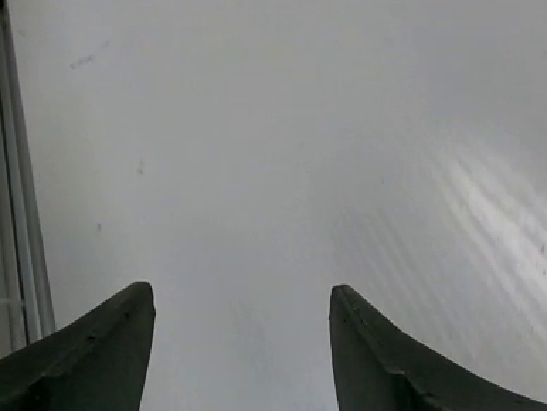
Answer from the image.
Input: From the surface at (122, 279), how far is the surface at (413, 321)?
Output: Around 15.3 centimeters.
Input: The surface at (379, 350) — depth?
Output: Approximately 9.5 centimeters.
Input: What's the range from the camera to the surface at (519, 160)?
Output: Roughly 18.9 centimeters.
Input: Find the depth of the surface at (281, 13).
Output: Estimated at 28.5 centimeters.
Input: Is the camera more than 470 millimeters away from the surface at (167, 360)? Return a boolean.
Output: False
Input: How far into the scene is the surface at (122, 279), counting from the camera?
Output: Looks like 27.8 centimeters.
